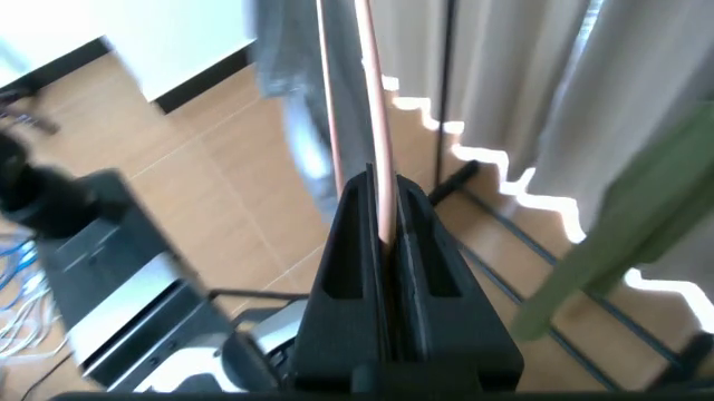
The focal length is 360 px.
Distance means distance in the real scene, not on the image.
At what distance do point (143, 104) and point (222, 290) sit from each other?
1.12 m

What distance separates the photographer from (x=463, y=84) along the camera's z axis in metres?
1.13

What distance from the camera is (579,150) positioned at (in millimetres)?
978

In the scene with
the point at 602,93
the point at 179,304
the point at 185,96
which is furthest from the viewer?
the point at 185,96

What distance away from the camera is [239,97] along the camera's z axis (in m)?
1.63

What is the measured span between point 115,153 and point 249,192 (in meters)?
0.77

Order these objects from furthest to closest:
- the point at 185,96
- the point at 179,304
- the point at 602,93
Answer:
the point at 185,96, the point at 602,93, the point at 179,304

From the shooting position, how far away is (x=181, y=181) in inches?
58.40

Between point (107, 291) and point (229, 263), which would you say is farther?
point (229, 263)

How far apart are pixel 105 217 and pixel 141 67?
1.37 m

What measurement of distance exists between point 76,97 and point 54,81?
10.73 inches

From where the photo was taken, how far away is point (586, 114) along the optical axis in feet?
2.86

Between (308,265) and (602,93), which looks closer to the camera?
(602,93)

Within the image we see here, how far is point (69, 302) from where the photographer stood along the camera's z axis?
1.438 feet

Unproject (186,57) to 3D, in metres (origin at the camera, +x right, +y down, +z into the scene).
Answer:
(-0.786, -0.672, 1.673)

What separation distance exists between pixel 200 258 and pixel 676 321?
4.651 feet

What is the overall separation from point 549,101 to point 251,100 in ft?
3.91

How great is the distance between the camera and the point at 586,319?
3.087ft

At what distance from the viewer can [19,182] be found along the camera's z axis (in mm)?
415

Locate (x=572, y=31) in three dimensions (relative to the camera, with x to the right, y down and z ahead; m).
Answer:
(0.457, -0.357, 0.752)

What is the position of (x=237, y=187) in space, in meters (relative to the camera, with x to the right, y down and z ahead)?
(-0.459, -0.052, 1.406)

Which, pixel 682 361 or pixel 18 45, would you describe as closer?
pixel 682 361

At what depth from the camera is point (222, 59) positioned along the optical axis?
176.9 cm
